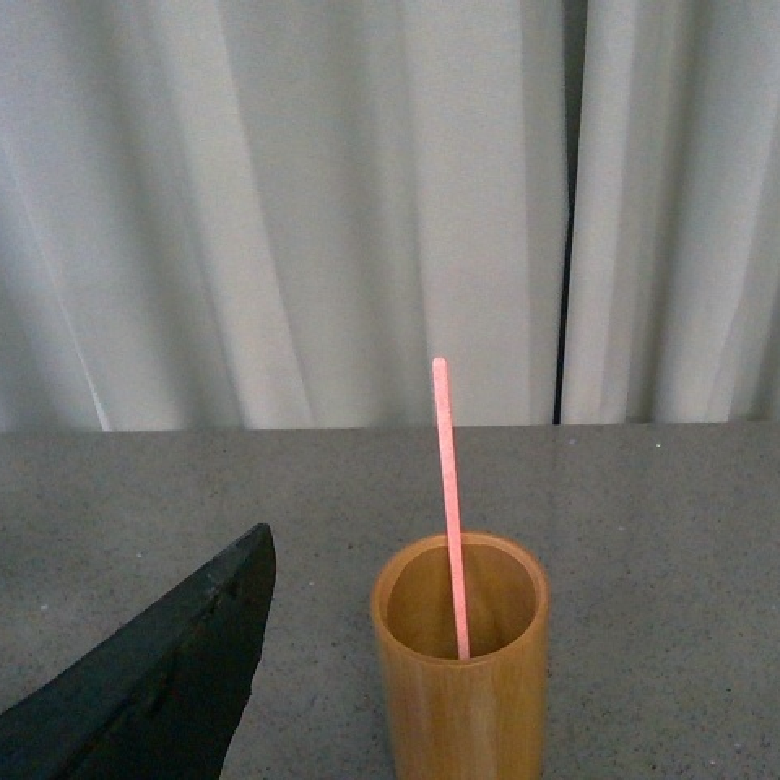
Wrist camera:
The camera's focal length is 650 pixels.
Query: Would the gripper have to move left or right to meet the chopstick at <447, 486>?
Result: left
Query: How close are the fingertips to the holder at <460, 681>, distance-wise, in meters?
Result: 0.186 metres
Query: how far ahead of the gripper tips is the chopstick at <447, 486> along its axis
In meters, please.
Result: 0.172 metres
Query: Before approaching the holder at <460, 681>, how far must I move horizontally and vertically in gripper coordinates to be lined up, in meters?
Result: 0.014 metres to the left and 0.160 metres down
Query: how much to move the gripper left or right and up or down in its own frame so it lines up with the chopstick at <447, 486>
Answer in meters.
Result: 0.022 metres to the left and 0.122 metres down
